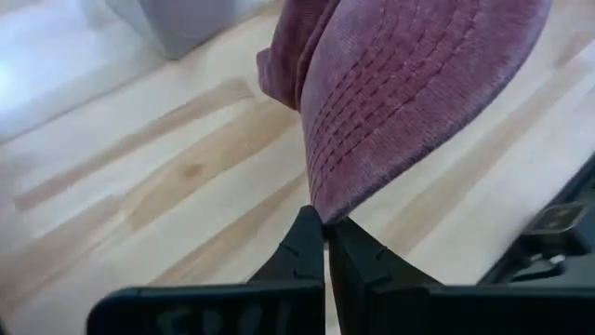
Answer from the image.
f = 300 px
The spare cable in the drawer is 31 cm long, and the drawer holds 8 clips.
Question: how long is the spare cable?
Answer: 31 cm

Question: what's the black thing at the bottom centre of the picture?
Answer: It's the gripper, with its two fingers closed together at the tip.

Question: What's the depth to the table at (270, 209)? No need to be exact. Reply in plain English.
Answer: The table at (270, 209) sits about 29 centimeters away.

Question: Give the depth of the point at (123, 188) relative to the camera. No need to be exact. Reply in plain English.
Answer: About 27 centimeters from the camera.

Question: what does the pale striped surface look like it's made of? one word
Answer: Wood

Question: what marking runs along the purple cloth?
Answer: Curved rows of dark stitching run along it.

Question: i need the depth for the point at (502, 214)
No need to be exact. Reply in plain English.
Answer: Roughly 32 centimeters.

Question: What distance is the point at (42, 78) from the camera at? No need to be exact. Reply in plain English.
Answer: Looks like 29 centimeters.

